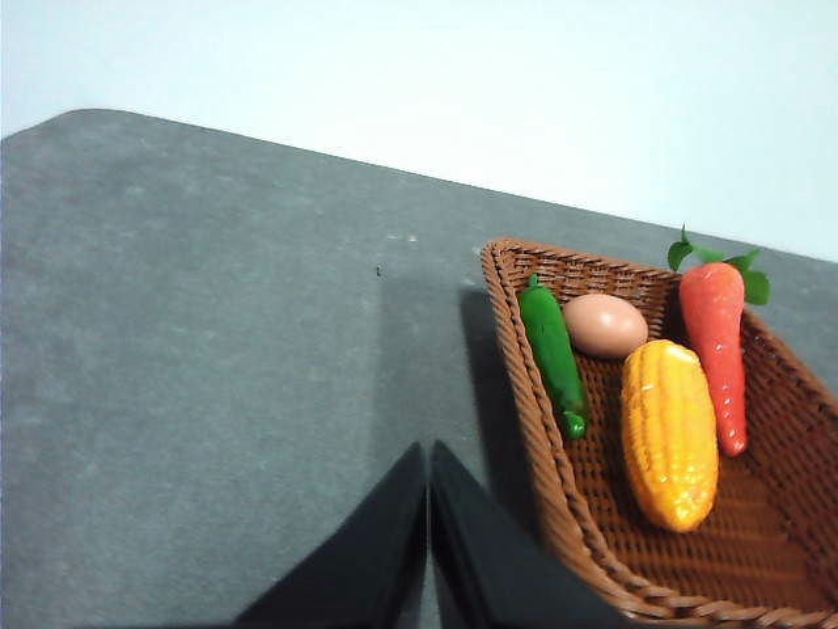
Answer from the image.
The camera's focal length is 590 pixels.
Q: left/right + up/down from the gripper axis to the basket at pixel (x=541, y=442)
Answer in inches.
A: 1.8 right / 2.5 down
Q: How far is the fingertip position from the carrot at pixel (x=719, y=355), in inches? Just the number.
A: 12.6
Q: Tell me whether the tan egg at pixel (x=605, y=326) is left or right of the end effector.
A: right
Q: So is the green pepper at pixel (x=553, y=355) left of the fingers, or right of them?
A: right
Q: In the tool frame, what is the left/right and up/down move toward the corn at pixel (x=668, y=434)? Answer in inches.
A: 4.5 right / 3.3 down
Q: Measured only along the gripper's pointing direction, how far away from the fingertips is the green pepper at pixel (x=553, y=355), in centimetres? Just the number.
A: 22.2
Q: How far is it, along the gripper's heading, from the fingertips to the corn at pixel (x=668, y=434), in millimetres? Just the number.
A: 145
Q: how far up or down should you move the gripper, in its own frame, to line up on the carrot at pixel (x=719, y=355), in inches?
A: 3.5 down
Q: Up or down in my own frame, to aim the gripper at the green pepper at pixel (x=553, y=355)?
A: down
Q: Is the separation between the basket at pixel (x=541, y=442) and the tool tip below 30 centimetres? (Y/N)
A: Y
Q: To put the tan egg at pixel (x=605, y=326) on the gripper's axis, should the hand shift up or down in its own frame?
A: down
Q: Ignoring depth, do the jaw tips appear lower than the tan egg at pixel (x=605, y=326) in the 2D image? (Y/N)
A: Y
